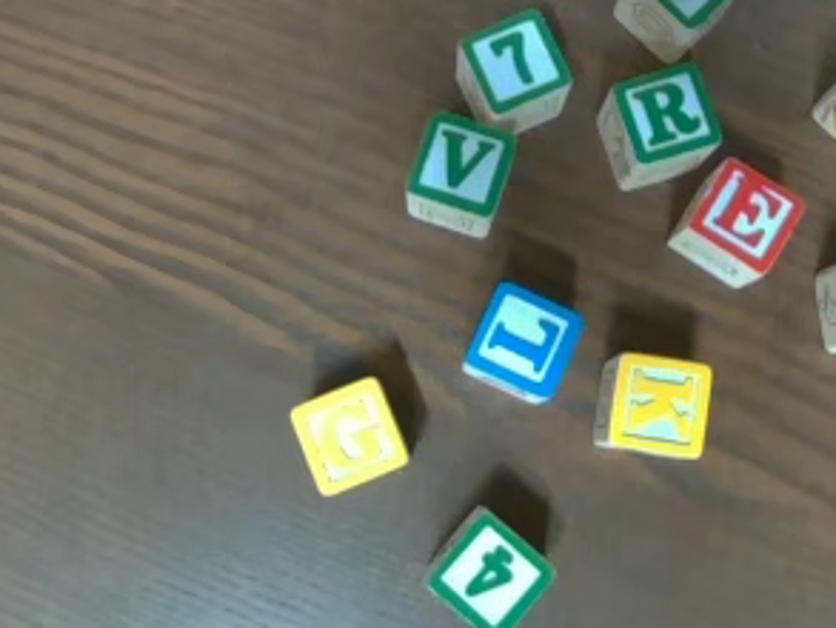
To grab the blue cube seen at (526, 343) from the side while staying clear of the yellow cube seen at (346, 432), approach from its left or right side, camera's view?
[A] left [B] right
Answer: B
Which way would you flick the red-lettered wooden cube seen at (740, 218), right or left from the camera's view, to widen its gap to the blue cube seen at (526, 343)?
[A] right [B] left
Answer: A
Would choosing the red-lettered wooden cube seen at (740, 218) be an error if the request was for whichever of the red-lettered wooden cube seen at (740, 218) and the yellow cube seen at (346, 432) is further right in the image?
[A] no [B] yes
Answer: A
